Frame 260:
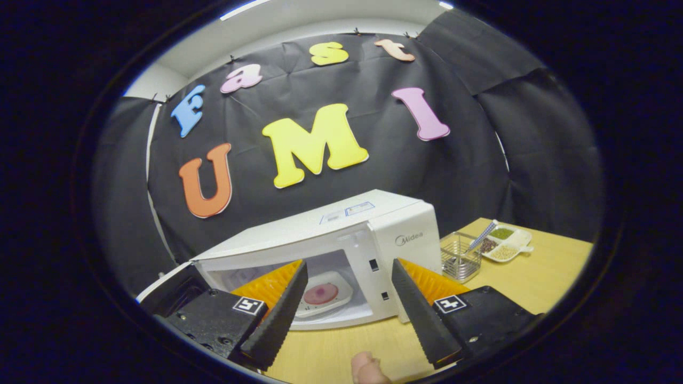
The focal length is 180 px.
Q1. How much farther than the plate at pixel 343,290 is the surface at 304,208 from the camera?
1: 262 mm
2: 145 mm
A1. 1

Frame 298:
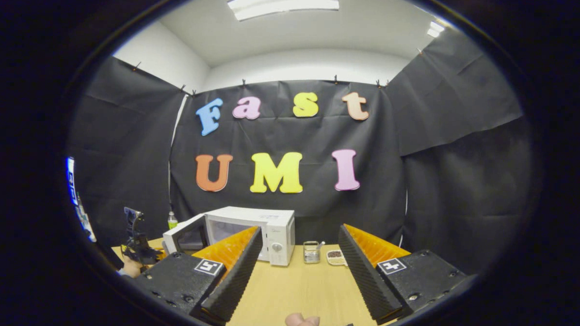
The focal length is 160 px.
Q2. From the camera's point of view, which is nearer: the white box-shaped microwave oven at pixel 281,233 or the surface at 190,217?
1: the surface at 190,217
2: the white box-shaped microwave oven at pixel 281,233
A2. 2

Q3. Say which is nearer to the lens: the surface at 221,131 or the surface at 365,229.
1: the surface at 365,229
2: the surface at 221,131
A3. 1

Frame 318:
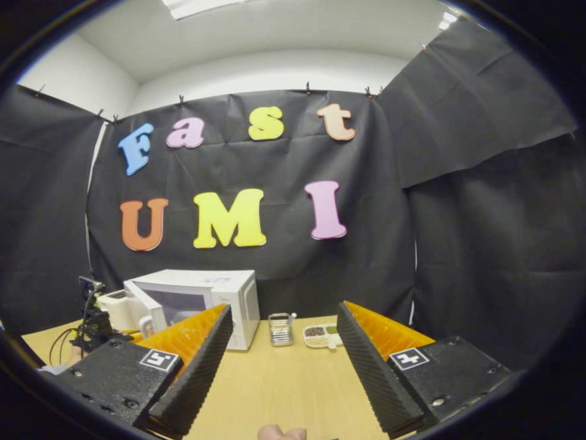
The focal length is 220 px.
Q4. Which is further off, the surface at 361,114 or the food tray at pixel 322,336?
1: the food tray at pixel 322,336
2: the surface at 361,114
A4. 2

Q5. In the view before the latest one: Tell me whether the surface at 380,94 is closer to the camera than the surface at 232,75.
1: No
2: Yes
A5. 2

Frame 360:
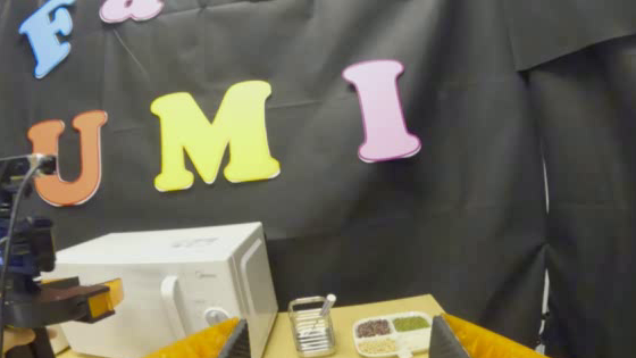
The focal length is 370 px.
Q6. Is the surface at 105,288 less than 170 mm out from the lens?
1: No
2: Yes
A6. 1

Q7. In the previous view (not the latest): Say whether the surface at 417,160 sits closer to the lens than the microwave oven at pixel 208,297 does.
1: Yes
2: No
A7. 2

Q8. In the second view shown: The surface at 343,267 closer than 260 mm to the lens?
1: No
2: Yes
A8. 1

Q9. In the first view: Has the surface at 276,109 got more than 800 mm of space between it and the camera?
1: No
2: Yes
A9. 1

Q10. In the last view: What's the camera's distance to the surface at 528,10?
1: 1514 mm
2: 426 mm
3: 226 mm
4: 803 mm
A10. 4

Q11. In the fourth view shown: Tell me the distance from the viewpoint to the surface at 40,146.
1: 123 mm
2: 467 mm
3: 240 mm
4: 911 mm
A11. 4

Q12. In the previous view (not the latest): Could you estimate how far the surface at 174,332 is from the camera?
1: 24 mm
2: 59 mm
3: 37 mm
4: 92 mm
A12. 4

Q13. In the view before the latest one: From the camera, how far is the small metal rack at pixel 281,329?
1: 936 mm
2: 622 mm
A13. 2

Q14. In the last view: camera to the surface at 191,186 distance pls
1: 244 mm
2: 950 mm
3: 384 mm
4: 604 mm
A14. 2

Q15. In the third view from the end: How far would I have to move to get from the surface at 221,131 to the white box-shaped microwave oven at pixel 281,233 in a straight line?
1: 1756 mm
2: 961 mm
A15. 2

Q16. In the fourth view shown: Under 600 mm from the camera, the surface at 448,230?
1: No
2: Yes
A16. 1

